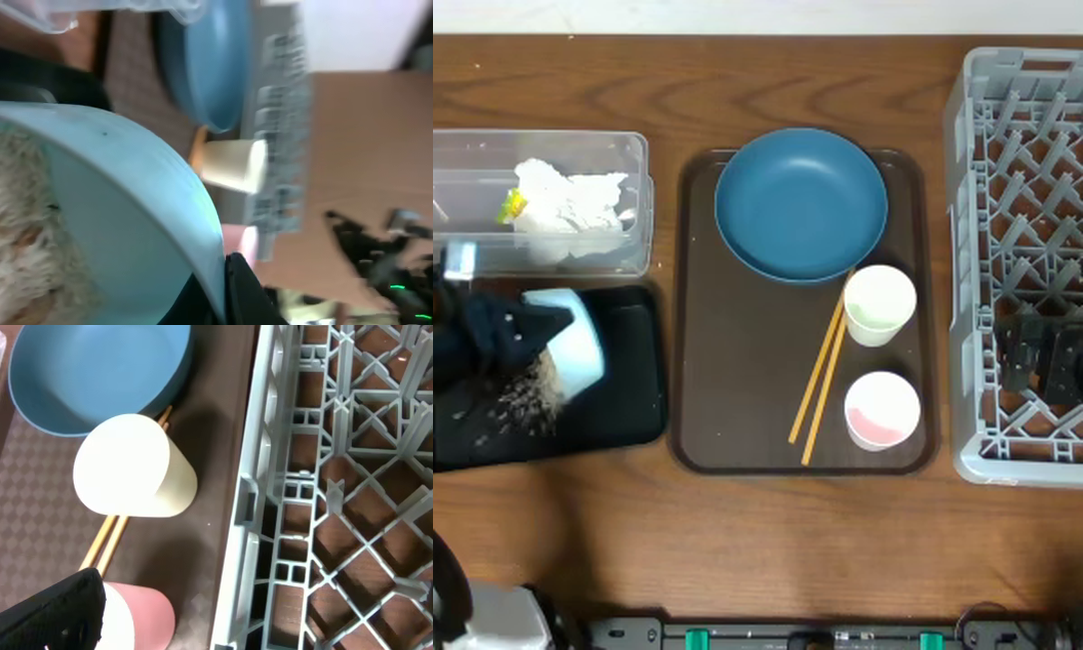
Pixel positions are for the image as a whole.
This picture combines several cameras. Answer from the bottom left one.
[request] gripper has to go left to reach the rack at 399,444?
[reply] Nope
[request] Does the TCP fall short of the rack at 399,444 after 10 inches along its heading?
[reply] Nope
